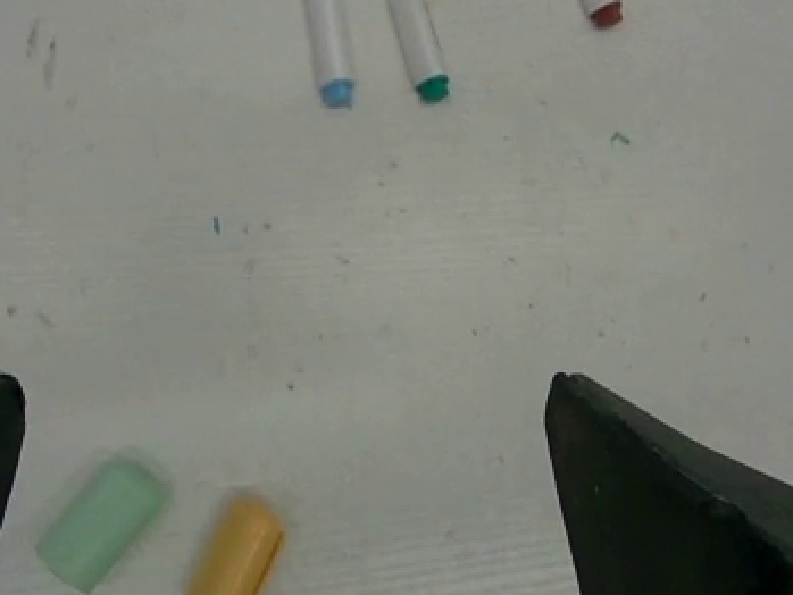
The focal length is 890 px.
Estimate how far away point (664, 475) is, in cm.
10.1
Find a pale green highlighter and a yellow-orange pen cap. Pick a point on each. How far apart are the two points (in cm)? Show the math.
Pale green highlighter: at (121, 500), depth ≈ 29.1 cm
Yellow-orange pen cap: at (228, 582), depth ≈ 28.9 cm
Difference in the image plane ≈ 4.4 cm
Depth difference = 29.1 - 28.9 = 0.2 cm
Total distance = √(difference in the image plane² + depth difference²) = √(4.4² + 0.2²) = 4.4 cm
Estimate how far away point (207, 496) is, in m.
0.310
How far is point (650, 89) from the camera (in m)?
0.351
